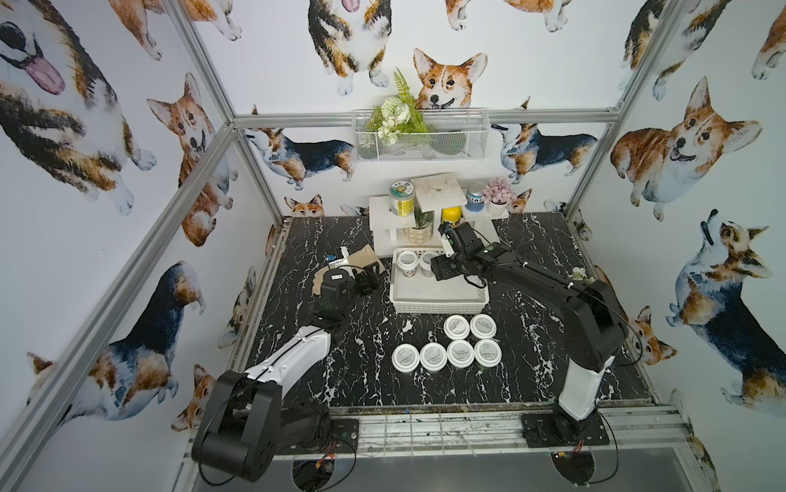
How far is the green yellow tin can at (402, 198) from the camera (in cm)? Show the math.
True size ≈ 11.4 cm
Endpoints: (402, 181), (402, 216)
Apparent size = 216 - 181 = 35 px
Focal length ≈ 310 px
Distance from the camera = focal length * true size / apparent size = 310 * 11.4 / 35 = 101.0 cm
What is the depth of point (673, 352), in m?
0.80
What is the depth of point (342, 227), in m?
1.22
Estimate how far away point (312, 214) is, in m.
1.26
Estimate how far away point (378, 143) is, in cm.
87.5
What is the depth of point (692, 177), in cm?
74.0
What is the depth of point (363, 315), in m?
0.97
